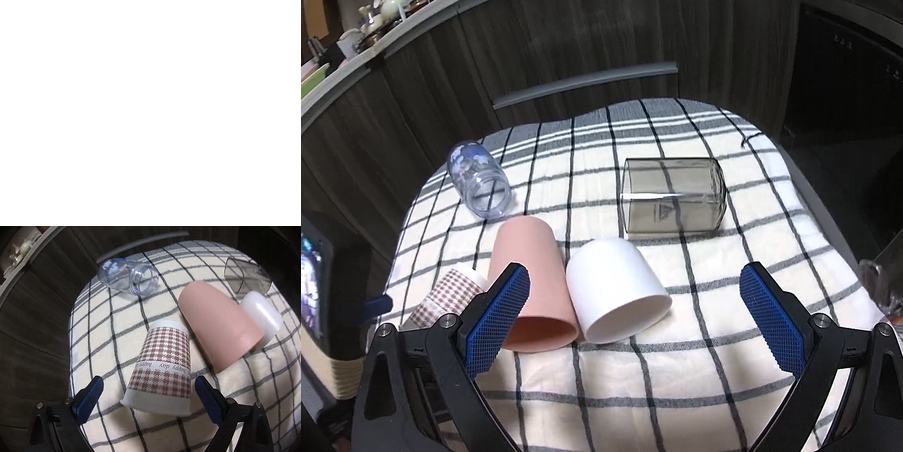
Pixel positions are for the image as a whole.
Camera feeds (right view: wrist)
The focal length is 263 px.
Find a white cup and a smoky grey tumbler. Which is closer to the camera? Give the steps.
White cup: at (618, 290), depth ≈ 15.3 cm
Smoky grey tumbler: at (673, 197), depth ≈ 22.5 cm
Comparison: 15.3 < 22.5
Answer: white cup
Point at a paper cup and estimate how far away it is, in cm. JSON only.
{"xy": [447, 295], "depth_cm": 16.5}
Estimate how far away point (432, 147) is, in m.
0.754
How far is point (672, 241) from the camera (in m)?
0.247
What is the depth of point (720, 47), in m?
0.661
